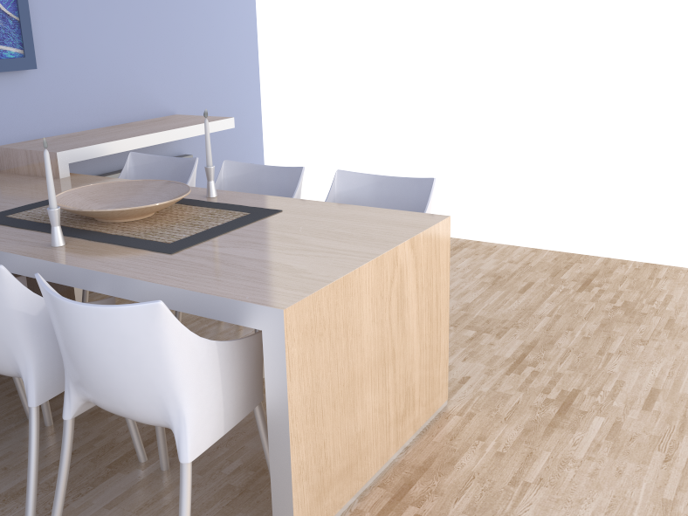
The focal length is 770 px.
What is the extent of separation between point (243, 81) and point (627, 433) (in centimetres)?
358

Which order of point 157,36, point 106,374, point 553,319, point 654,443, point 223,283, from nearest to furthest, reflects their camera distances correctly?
point 106,374
point 223,283
point 654,443
point 553,319
point 157,36

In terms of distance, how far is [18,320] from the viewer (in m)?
2.09

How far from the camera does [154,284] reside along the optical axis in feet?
6.80

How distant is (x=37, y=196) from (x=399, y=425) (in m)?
1.76

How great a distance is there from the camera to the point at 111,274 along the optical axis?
7.07 feet

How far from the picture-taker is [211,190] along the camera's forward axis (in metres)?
3.04

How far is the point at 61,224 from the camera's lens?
2690mm

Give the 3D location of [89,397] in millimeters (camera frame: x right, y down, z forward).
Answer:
(-662, 363, 1997)

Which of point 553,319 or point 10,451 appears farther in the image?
point 553,319

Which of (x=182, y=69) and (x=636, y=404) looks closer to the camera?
(x=636, y=404)

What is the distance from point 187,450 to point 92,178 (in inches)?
77.9

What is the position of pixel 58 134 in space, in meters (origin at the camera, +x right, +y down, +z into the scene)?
(-1.51, -0.65, 4.02)

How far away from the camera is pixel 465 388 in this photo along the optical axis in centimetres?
301

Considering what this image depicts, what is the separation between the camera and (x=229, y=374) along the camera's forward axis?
1.97m

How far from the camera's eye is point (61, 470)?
2.11 metres

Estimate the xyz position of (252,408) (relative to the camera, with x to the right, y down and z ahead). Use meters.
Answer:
(-0.25, 0.41, 2.10)

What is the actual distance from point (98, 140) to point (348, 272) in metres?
2.19

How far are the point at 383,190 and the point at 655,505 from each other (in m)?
1.48

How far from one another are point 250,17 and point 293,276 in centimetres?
362

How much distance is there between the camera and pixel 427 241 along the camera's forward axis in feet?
8.33

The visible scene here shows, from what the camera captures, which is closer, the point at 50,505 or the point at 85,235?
the point at 50,505

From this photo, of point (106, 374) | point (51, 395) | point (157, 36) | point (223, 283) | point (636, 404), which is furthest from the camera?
point (157, 36)
